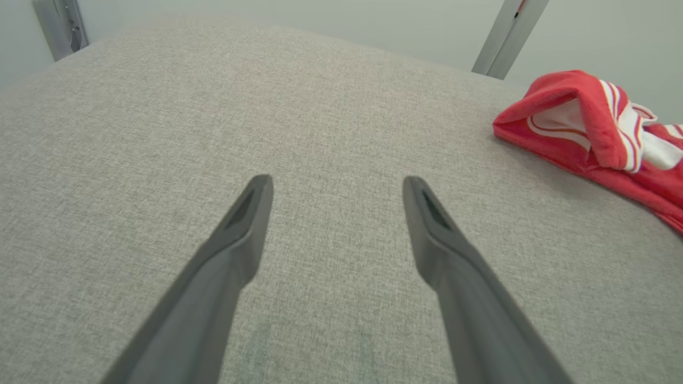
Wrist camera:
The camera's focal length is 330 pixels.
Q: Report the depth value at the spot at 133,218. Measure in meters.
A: Depth: 0.17 m.
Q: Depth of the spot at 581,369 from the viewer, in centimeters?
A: I'd say 17 cm.
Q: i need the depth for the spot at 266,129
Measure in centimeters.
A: 24 cm, roughly.
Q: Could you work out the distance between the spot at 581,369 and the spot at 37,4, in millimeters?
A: That's roughly 965 mm.
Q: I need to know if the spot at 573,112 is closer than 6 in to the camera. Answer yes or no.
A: No.
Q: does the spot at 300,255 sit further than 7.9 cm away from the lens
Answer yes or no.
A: Yes.
